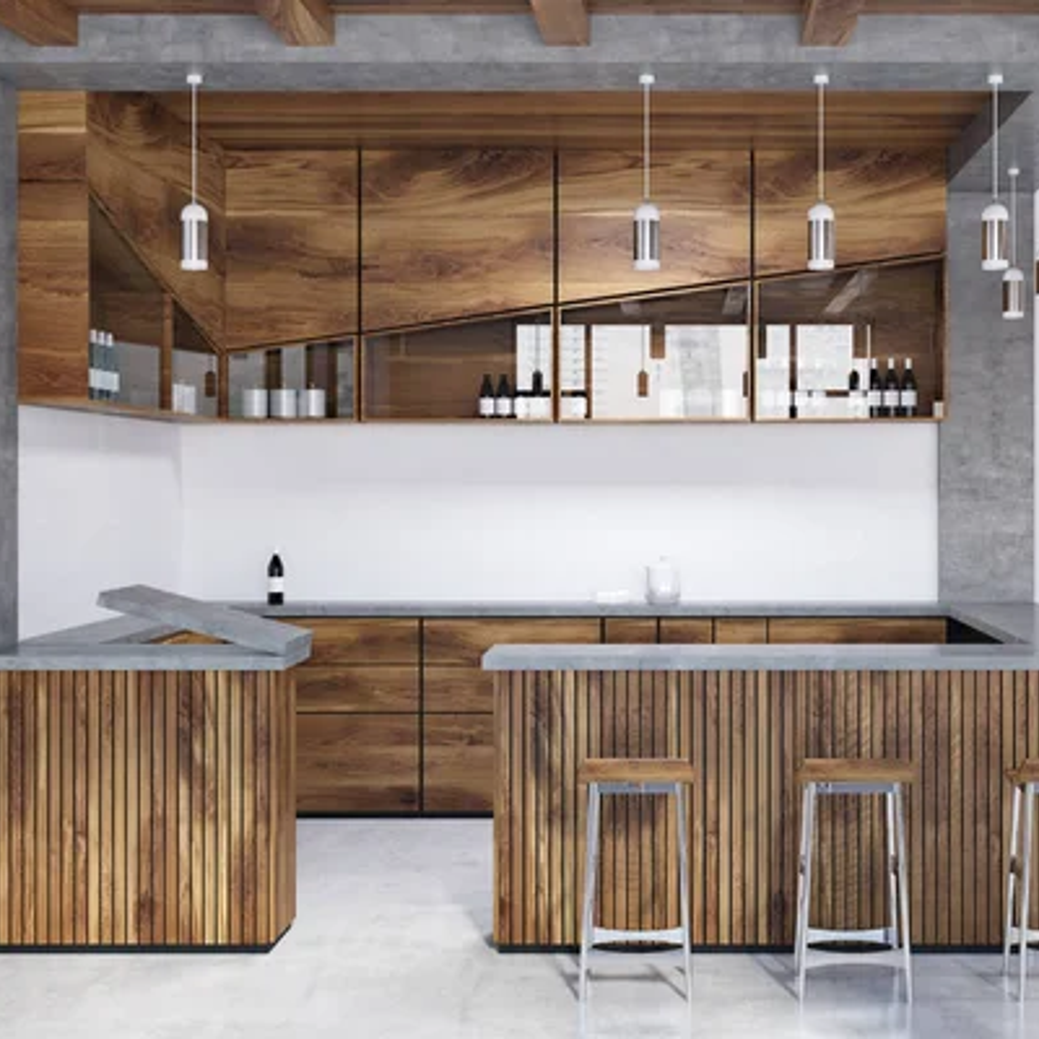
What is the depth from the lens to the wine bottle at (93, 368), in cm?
485.9
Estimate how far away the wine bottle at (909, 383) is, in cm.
653.9
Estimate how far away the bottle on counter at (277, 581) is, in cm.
663.7
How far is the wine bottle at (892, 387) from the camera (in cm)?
648.0
